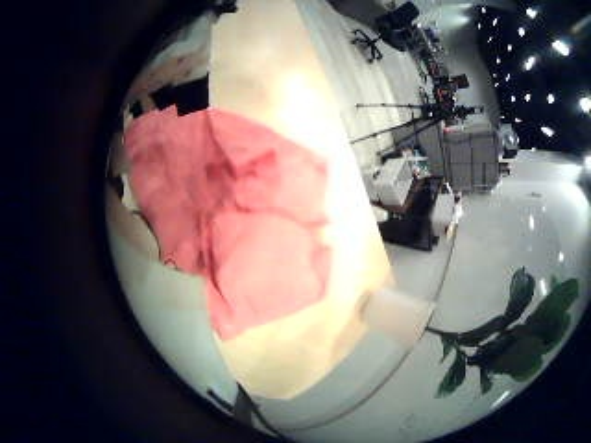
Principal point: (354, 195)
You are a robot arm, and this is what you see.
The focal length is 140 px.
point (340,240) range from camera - 0.33 m
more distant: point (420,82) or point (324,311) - Point (420,82)
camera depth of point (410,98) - 2.80 m
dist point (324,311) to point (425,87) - 5.53 m
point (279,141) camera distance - 0.20 m
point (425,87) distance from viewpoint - 3.48 m
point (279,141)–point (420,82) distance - 5.69 m
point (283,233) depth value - 0.20 m
